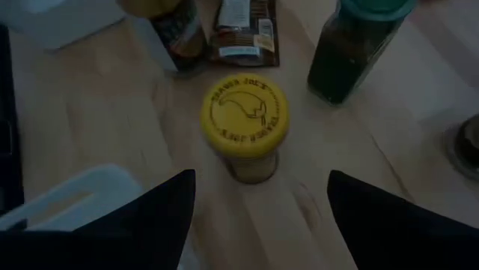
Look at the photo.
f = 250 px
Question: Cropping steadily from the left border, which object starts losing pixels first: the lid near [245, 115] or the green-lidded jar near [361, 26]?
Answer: the lid

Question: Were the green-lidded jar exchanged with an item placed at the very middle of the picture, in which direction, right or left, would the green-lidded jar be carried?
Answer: left

